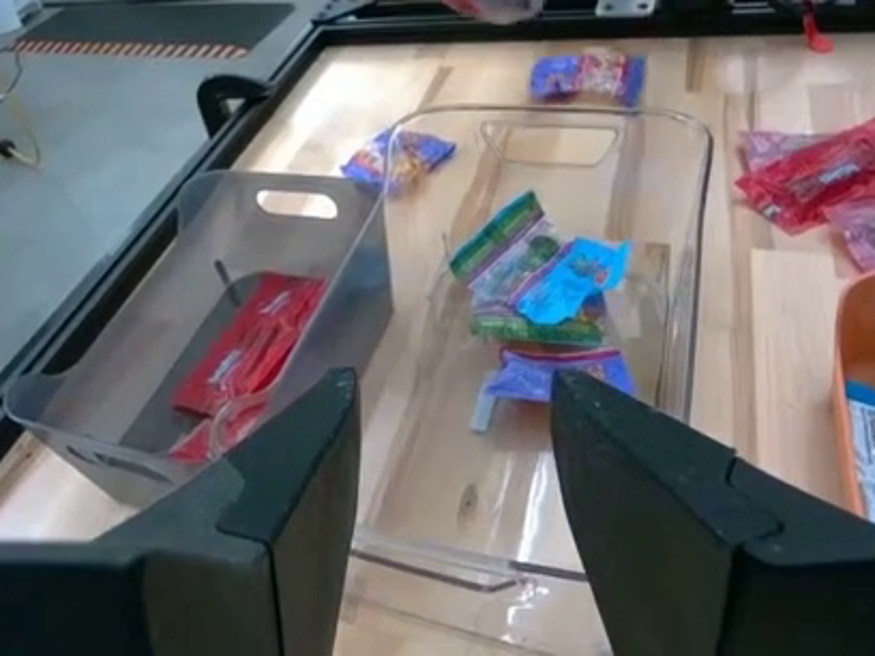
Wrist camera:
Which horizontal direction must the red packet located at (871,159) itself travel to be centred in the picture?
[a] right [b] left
b
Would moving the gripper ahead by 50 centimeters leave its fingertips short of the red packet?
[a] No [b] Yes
a
